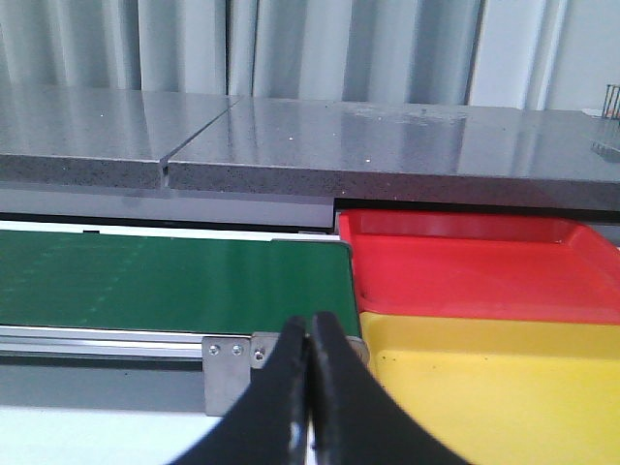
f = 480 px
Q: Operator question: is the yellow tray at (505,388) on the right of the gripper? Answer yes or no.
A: Yes
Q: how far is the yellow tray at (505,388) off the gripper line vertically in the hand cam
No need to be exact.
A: Down by 7 inches
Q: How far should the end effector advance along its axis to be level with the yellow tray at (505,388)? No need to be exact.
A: Approximately 8 inches
